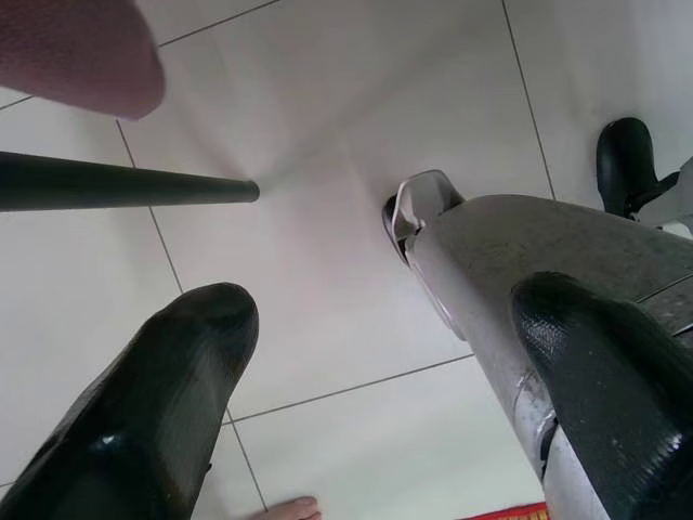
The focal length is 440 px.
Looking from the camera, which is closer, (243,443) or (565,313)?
(565,313)

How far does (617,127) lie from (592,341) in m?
0.634

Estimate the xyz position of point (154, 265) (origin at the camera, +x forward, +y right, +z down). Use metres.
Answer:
(0.669, -0.296, 0.009)

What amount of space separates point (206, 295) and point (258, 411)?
0.678 metres

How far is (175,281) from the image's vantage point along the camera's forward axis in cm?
67.1

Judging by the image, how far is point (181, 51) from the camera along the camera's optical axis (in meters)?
0.604

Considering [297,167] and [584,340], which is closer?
[584,340]

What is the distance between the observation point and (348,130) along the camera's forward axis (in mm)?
614

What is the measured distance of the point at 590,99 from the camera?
591mm

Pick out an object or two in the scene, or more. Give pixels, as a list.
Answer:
- black rod (120, 184)

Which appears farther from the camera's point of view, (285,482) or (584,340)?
(285,482)

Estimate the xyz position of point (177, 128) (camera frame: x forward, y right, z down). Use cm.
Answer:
(62.6, -24.6, -18.8)

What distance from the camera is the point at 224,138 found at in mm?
625

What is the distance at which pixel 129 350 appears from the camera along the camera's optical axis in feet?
0.222

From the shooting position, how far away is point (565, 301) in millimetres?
81

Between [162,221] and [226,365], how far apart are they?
0.629m

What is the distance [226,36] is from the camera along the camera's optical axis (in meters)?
0.596

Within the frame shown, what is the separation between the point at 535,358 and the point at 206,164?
61.3 cm
